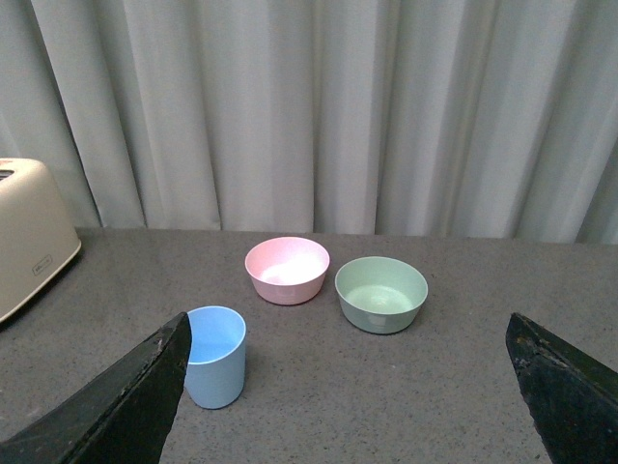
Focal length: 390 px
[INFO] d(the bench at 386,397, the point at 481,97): 489 mm.
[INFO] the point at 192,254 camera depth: 639 mm.
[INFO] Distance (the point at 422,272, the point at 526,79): 327 mm.
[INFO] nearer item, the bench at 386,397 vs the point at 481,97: The bench at 386,397.
